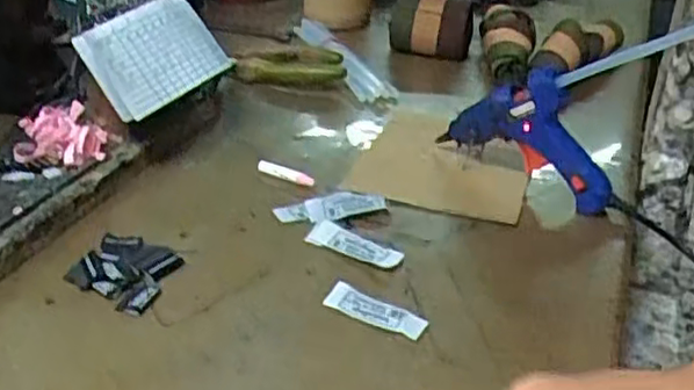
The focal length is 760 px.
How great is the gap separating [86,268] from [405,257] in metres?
0.202

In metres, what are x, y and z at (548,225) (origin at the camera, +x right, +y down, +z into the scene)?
(0.148, 0.023, 0.556)

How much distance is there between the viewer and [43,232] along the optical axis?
514mm

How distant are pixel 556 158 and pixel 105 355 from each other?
32.7 centimetres

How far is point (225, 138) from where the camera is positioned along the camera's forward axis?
642mm

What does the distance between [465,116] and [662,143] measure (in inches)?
6.10

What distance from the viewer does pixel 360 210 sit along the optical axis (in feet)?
1.787

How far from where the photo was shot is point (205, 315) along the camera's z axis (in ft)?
1.510

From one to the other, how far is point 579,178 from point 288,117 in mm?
270

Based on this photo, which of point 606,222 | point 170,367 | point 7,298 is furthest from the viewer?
point 606,222

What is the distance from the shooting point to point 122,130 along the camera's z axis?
0.601 metres

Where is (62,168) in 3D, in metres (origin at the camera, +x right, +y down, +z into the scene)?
(-0.207, -0.019, 0.567)

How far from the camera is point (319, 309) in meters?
0.466

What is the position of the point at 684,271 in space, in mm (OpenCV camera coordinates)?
(263, 59, 586)

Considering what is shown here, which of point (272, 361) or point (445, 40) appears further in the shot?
point (445, 40)

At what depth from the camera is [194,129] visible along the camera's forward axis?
2.091ft

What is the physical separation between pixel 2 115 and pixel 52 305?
0.264 meters

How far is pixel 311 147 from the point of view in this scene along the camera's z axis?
25.40 inches

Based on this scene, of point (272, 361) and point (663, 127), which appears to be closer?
point (272, 361)

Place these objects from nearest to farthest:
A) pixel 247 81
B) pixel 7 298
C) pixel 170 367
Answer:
1. pixel 170 367
2. pixel 7 298
3. pixel 247 81

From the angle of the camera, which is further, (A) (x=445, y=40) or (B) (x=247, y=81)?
(A) (x=445, y=40)

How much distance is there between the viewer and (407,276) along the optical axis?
1.603ft

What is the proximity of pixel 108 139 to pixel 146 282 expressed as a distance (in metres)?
0.163
